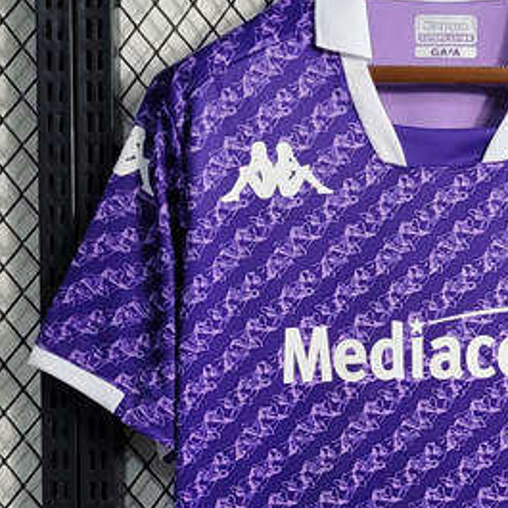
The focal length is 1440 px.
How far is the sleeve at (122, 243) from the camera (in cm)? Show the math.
Opposite edges: (170, 68), (165, 452)
True span ≈ 29.5 cm
Span in the image = √((170 − 165)² + (452 − 68)²) = 384 px
Distance from the camera = focal length × true span / span in the image = 1440 × 29.5 / 384 = 110.6 cm
